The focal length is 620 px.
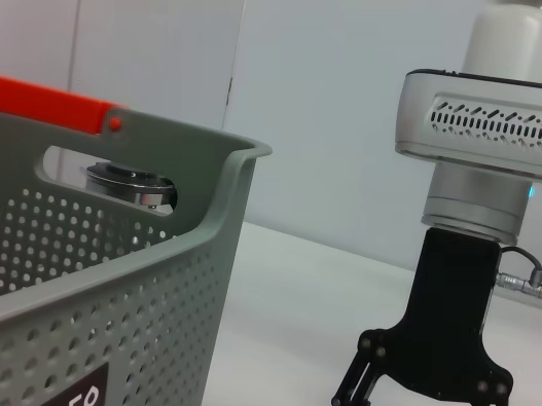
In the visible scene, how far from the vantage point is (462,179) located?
0.358 metres

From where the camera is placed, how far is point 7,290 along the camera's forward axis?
1.494 ft

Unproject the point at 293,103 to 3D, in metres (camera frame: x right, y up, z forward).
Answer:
(0.032, 0.142, 0.887)

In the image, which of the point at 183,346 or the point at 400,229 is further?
the point at 400,229

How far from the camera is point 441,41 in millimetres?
800

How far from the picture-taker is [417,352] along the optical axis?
1.203 ft

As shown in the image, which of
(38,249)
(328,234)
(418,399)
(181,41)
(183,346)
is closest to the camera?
(183,346)

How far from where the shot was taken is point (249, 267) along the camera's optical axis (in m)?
0.744

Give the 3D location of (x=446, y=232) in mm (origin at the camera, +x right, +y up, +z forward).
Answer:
(102, -17, 364)

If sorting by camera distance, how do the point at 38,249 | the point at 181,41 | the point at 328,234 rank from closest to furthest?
1. the point at 38,249
2. the point at 181,41
3. the point at 328,234

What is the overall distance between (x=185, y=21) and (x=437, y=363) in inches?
21.32

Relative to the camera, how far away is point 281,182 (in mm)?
917

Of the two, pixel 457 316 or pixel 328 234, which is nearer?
pixel 457 316

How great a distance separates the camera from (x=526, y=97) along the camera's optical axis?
326 millimetres

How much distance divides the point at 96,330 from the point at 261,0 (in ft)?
2.369

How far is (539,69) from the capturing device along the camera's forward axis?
1.166ft

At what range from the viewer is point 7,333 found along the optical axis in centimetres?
19.0

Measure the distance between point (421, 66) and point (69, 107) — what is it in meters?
0.523

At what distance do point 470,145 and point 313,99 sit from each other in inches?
21.65

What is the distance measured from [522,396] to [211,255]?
372 millimetres

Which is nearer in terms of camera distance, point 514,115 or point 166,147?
point 514,115

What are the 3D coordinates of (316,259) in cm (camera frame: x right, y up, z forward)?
(6.0, -7.5, 82.8)

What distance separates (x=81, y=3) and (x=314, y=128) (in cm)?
38.7
